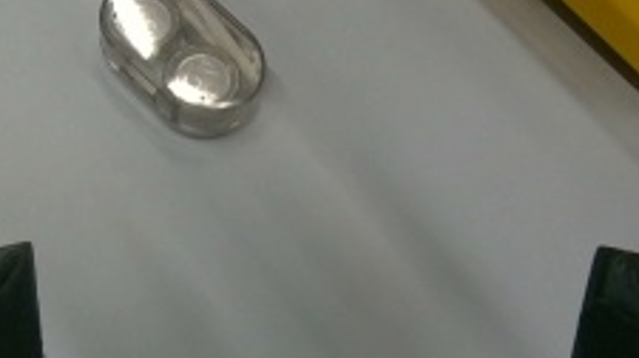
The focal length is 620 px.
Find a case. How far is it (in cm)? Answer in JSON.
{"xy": [186, 49], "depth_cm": 20.8}
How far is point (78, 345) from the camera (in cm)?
18.9
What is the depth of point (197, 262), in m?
0.202
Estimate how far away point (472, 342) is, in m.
0.205
